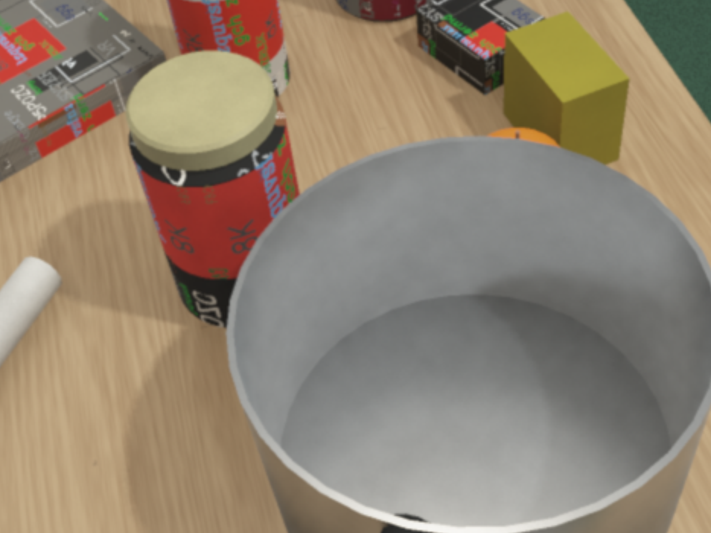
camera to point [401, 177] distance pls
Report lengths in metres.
0.528m.
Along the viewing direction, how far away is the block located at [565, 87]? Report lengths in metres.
0.609m.
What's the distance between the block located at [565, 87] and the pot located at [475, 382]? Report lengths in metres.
0.171m.
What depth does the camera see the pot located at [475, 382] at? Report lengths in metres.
0.563m.
